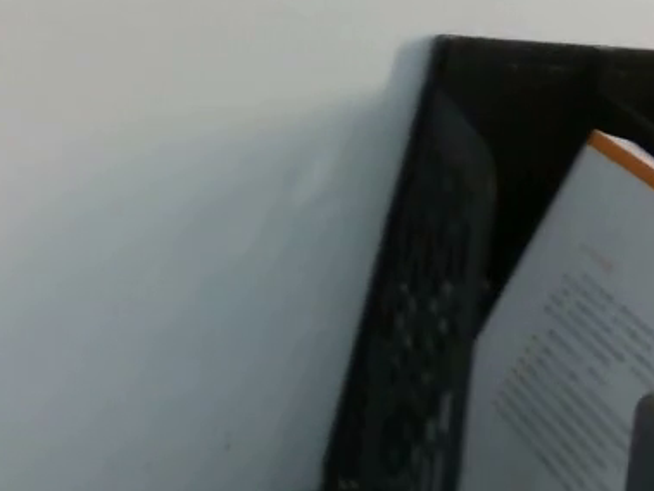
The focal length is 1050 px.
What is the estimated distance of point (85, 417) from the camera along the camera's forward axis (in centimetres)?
55.3

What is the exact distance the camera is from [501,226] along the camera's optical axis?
1.760 feet

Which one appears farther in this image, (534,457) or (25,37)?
(534,457)

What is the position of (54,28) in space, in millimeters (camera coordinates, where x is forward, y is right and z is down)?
(429, -112, -90)

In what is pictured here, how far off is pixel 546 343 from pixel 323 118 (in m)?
0.15

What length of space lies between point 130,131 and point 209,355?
0.14 metres

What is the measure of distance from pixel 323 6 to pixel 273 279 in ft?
0.49

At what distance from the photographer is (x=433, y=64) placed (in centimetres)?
48.8

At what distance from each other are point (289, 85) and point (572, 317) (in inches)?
6.53

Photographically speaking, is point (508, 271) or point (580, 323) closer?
point (580, 323)

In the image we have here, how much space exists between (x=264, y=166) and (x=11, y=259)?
0.410 ft

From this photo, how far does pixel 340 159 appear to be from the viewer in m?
0.51

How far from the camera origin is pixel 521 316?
19.66 inches

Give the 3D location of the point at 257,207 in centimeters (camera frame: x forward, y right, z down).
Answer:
(51.0, -3.4, -1.9)

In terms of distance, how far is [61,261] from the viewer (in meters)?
0.49

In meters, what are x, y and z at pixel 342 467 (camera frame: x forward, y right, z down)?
(0.594, 0.009, 0.124)

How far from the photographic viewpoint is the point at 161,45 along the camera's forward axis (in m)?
0.45

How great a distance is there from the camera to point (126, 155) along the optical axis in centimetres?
47.3

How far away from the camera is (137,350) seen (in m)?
0.54

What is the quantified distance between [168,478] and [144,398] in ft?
0.21
